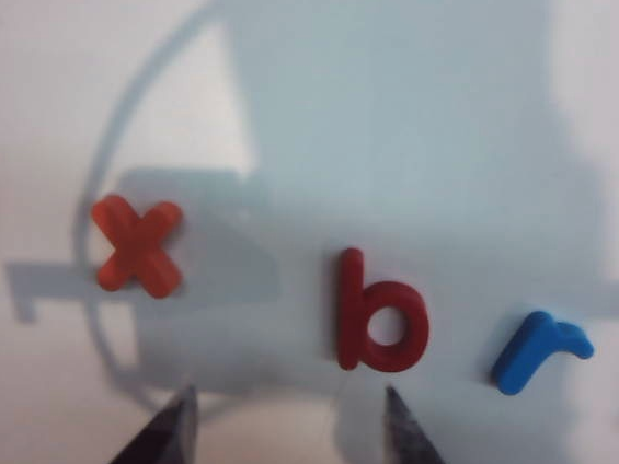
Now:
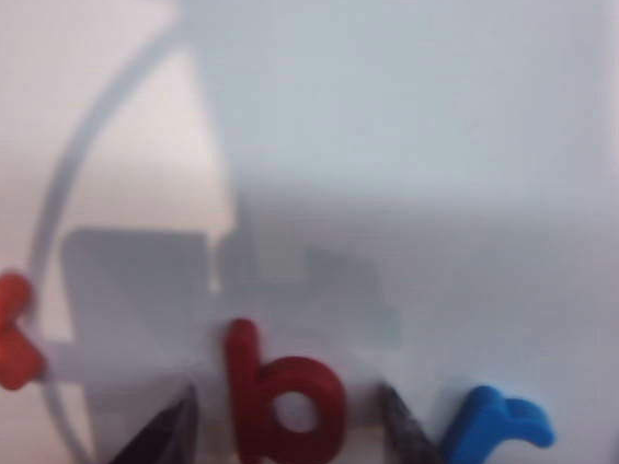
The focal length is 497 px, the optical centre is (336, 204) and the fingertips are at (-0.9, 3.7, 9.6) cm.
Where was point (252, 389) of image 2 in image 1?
[357, 304]
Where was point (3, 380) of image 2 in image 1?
[151, 290]
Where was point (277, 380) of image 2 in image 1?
[377, 298]
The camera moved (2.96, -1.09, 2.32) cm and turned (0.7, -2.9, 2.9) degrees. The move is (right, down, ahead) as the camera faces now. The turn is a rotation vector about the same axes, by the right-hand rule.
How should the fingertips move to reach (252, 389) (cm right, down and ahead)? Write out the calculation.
Match in image 1: (357, 304)
Lens distortion: small
With the camera's turn undone = (357, 304) rotated by (-0.7, 2.9, -2.9) degrees = (388, 309)
Shift in x = 388 - 252 = 136 px
Pixels from centre = 388 - 336 = 52 px
Depth = (focal length * move right - pixels from centre * move ahead) / shift = (497 * 2.96 - 52 * 2.32) / 136 = (1471.12 - 120.64) / 136 = 1350.48 / 136 = 9.9 cm
Right of the camera = (x - centre x) * depth / focal length = (252 - 336) * 9.9 / 497 = -1.7 cm
Down from the camera = (y - centre y) * depth / focal length = (389 - 204) * 9.9 / 497 = 3.7 cm
Offset = (right, down, depth) - fingertips = (-1.7, 3.7, 9.9) - (-0.9, 3.7, 9.6) = (-0.8, 0.0, 0.3) cm
Between the fingers? yes
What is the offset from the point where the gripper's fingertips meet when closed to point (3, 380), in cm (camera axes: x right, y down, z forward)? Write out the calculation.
Match in image 1: (151, 290)
Lens distortion: small
With the camera's turn undone = (151, 290) rotated by (-0.7, 2.9, -2.9) degrees = (183, 303)
Shift in x = 183 - 3 = 180 px
Pixels from centre = 183 - 336 = -153 px
Depth = (focal length * move right - pixels from centre * move ahead) / shift = (497 * 2.96 - (-153) * 2.32) / 180 = (1471.12 - (-354.96)) / 180 = 1826.08 / 180 = 10.1 cm
Right of the camera = (x - centre x) * depth / focal length = (3 - 336) * 10.1 / 497 = -6.8 cm
Down from the camera = (y - centre y) * depth / focal length = (380 - 204) * 10.1 / 497 = 3.6 cm
Offset = (right, down, depth) - fingertips = (-6.8, 3.6, 10.1) - (-0.9, 3.7, 9.6) = (-5.9, -0.1, 0.5) cm
Between the fingers? no
